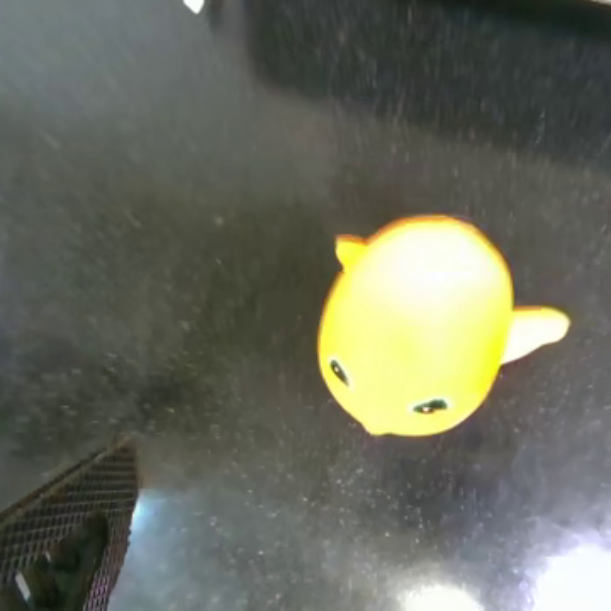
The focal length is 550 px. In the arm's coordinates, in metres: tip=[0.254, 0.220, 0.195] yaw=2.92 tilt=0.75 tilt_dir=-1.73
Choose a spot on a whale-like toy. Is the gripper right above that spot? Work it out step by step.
Whale-like toy: at (420, 326)
Spot straight below the gripper: (410, 484)
Offset right in the picture ≈ 0.008 m
Offset up in the picture ≈ 0.048 m
Picture right, in the arm's axes = (cos(yaw), sin(yaw)) = (cos(2.92), sin(2.92)) = (-0.976, 0.220)
Picture up, in the arm's axes = (-sin(yaw), cos(yaw)) = (-0.220, -0.976)
Move = offset right · picture right + offset up · picture up = 0.008 · (-0.976, 0.220) + 0.048 · (-0.220, -0.976) = (-0.018, -0.045) m
New position = tip + move = (0.254, 0.220) + (-0.018, -0.045) = (0.236, 0.175) m
Distance to move = √((-0.018)² + (-0.045)²) = 0.048 m
Lined up (within 0.02 m)? 0.048 ≥ 0.02, so no
